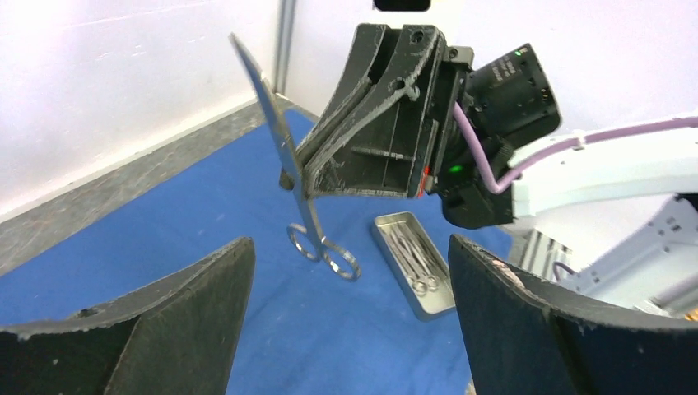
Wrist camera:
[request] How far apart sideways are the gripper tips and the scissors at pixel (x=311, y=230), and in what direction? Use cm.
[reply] left: 2.1 centimeters
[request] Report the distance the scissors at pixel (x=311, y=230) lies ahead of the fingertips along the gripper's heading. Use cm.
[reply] approximately 2.5 centimeters
